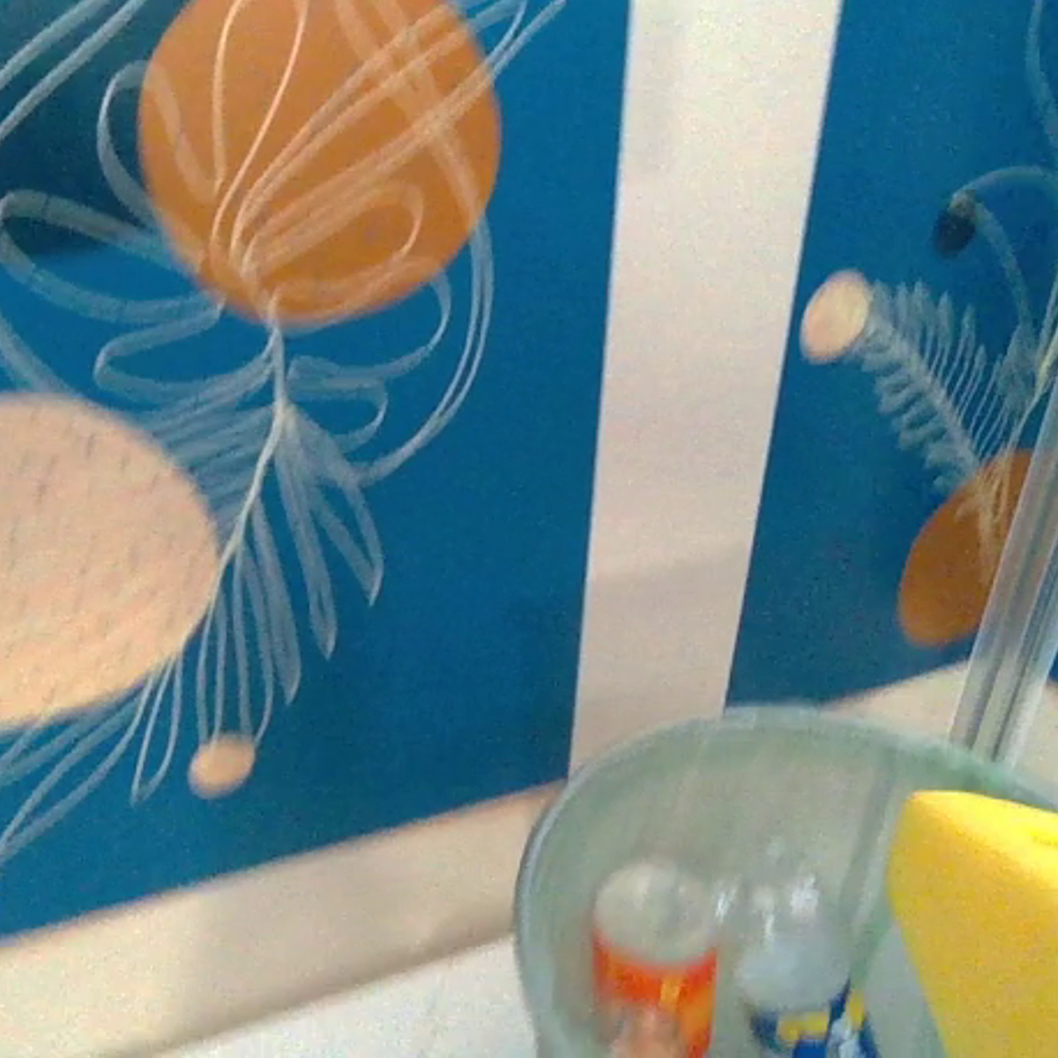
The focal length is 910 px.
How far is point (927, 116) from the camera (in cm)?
50.6
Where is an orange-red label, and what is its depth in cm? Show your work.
Pixel: (680, 987)
Edge pixels: (597, 990), (711, 1006)
Apparent size = √((711 − 597)² + (1006 − 990)²) = 115 px
Real size ≈ 5.4 cm
Distance from the camera = focal length × real size ÷ apparent size = 910 × 5.4 ÷ 115 = 42.7 cm
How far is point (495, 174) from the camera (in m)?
0.429
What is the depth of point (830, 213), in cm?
50.9
